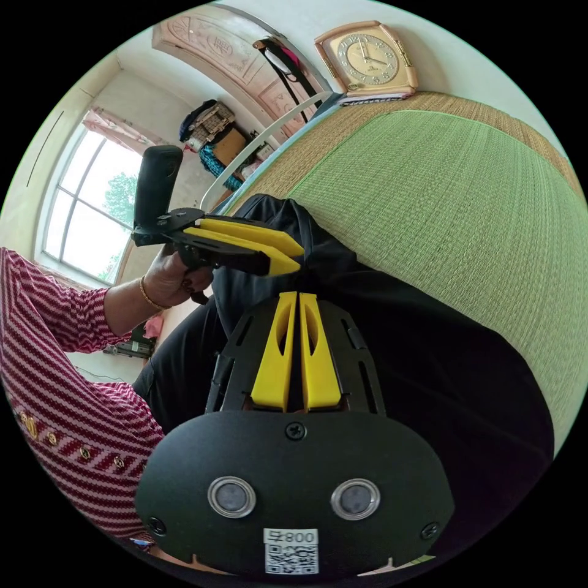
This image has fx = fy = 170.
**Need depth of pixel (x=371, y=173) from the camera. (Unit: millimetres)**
374 millimetres, roughly.

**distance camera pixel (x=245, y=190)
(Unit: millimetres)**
Depth: 768 millimetres.

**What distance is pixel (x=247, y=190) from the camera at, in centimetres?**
74.9 centimetres, roughly.

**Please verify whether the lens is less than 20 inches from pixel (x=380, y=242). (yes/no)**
yes

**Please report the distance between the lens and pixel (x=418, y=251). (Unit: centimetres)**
25.4 centimetres.

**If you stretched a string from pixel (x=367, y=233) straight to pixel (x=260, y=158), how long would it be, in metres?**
That's roughly 2.663 metres.

